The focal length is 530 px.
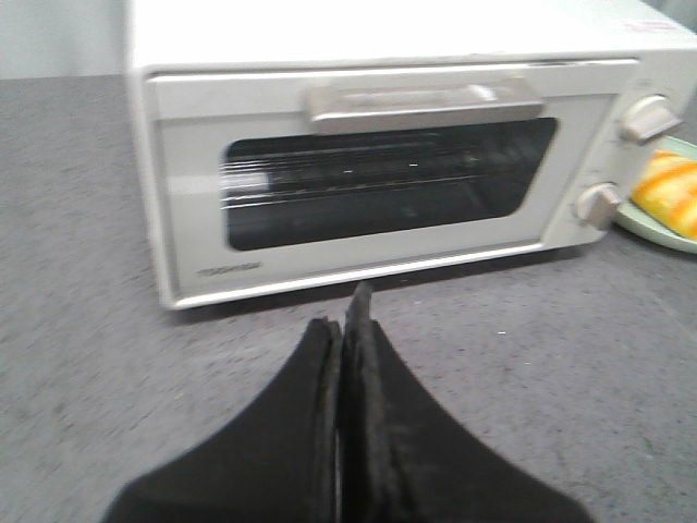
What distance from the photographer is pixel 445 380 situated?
1.234 feet

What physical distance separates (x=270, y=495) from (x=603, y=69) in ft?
1.12

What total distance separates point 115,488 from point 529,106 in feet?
1.03

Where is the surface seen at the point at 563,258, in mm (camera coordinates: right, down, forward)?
(194, 19, 485)

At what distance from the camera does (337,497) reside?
0.305 ft

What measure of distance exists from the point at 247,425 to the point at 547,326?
0.39m

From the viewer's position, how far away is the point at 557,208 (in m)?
0.42

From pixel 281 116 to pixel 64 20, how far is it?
0.43 metres

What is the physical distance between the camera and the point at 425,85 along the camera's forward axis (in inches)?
11.21

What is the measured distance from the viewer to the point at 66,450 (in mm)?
314

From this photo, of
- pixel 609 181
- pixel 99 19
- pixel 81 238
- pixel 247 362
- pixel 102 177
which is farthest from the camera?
pixel 99 19

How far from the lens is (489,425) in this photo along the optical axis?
0.35m

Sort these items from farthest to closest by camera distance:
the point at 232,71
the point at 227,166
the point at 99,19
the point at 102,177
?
the point at 99,19 > the point at 102,177 > the point at 227,166 > the point at 232,71

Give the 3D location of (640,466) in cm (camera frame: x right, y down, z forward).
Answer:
(18.7, 14.7, 34.4)

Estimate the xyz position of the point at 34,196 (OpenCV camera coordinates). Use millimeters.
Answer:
(-275, -35, 470)

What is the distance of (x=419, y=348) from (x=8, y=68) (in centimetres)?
54.6

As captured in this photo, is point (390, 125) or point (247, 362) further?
point (247, 362)

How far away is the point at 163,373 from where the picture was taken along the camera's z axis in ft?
1.17

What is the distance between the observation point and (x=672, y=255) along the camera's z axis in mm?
506

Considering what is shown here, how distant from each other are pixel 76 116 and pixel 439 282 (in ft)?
1.37

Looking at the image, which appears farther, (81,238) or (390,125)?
(81,238)

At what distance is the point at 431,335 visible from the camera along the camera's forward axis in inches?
15.91

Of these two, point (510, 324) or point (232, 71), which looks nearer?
point (232, 71)
